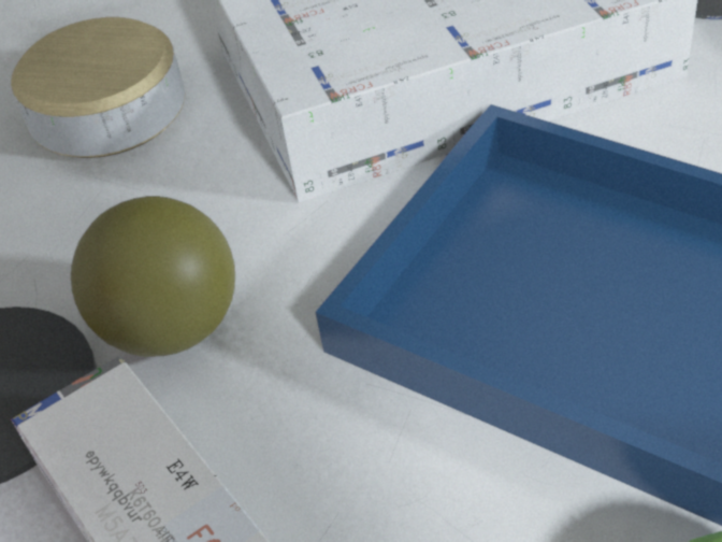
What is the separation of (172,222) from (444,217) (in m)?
0.13

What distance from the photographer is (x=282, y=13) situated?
1.776 ft

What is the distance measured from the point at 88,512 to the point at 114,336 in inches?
3.25

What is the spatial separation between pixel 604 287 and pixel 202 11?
1.056 ft

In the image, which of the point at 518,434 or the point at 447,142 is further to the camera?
the point at 447,142

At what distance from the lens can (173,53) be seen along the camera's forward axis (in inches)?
22.27

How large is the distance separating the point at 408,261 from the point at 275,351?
7.2cm

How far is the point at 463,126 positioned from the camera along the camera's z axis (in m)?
0.52

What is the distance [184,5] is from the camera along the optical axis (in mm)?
655

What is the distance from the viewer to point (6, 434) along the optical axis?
43.7cm

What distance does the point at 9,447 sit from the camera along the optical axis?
0.43 m

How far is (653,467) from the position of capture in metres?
0.38

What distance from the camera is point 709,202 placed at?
47.0 centimetres

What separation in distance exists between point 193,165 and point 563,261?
19.8cm

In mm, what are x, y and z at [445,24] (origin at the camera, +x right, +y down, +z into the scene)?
(41, -120, 520)

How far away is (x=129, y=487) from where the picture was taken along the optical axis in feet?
1.22

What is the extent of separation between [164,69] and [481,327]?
224 millimetres

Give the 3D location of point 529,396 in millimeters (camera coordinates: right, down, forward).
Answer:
(62, 46, 394)

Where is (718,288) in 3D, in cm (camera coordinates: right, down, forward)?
(15.2, 0.8, 44.9)

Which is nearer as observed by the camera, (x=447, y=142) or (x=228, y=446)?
(x=228, y=446)
